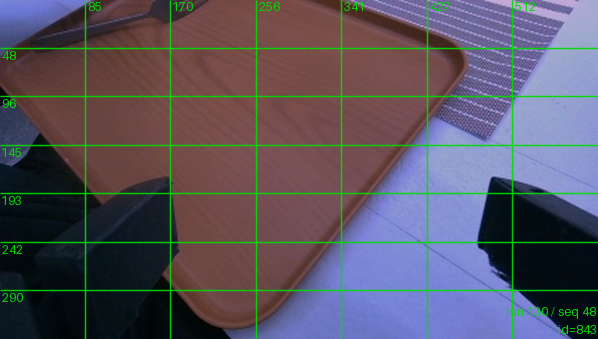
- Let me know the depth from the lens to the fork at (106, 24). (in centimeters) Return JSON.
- {"value_cm": 32.4}
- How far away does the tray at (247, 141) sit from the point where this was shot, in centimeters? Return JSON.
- {"value_cm": 22.8}
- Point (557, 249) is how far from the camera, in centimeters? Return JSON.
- {"value_cm": 6.9}
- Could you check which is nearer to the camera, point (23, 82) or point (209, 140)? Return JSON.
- {"value": "point (209, 140)"}
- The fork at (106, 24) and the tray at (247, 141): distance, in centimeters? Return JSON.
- {"value_cm": 23.4}
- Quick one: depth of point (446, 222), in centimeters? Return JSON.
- {"value_cm": 18.4}
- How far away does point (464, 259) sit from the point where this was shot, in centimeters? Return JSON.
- {"value_cm": 17.2}
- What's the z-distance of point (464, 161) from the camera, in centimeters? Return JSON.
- {"value_cm": 20.3}
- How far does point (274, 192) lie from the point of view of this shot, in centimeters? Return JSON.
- {"value_cm": 20.3}
